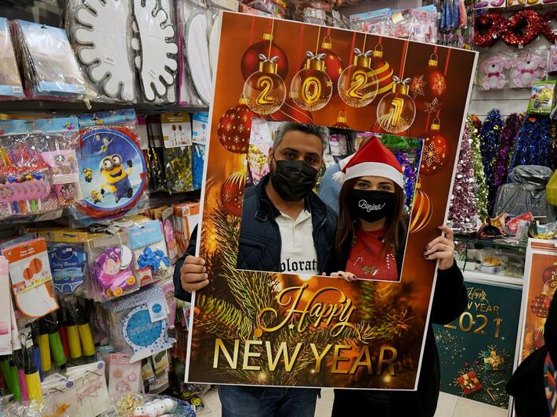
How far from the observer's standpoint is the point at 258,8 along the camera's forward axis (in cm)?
255

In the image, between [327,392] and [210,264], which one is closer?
[210,264]

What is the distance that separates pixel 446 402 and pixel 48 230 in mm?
2335

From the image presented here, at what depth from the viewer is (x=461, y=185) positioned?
3.20m

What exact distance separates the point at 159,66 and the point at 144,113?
0.36m

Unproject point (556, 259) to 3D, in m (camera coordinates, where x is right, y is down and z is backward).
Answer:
(1.18, 0.22, -1.81)

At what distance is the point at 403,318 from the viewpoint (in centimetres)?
98

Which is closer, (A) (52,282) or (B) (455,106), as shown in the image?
(B) (455,106)

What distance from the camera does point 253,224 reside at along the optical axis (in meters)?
0.92

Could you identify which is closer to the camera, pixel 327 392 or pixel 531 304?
pixel 531 304

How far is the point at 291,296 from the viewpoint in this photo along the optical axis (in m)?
0.94

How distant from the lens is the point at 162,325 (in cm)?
210

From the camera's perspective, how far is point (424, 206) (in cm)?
95

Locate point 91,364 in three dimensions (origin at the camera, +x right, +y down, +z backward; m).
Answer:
(-0.79, 0.67, -1.86)

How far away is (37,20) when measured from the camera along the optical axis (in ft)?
5.83

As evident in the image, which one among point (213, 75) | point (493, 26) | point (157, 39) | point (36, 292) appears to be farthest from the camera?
point (493, 26)

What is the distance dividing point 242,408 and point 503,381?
2.05 metres

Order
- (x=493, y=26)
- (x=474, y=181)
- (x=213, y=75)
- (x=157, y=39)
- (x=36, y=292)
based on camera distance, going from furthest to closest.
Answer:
1. (x=493, y=26)
2. (x=474, y=181)
3. (x=157, y=39)
4. (x=36, y=292)
5. (x=213, y=75)

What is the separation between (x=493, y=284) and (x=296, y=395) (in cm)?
180

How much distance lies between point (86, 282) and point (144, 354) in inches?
18.8

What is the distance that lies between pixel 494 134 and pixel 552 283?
2.96 metres

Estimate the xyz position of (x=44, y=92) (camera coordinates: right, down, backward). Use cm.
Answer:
(-78, -39, -146)

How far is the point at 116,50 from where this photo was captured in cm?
171
